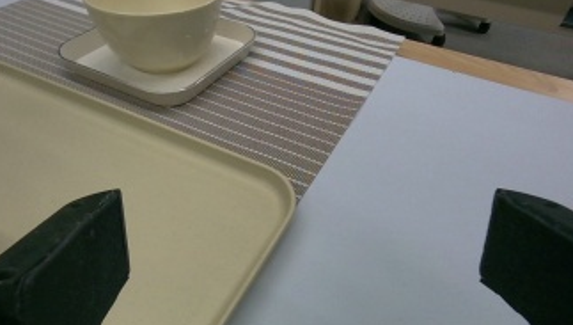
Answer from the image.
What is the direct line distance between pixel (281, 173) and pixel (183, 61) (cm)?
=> Approximately 14.9cm.
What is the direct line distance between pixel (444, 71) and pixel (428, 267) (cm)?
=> Approximately 24.1cm.
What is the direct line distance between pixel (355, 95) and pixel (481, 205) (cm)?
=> Approximately 14.5cm.
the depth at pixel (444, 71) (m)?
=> Approximately 0.397m.
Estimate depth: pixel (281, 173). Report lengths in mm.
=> Approximately 274mm.
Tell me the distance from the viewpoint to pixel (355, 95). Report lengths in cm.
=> Approximately 35.6cm.
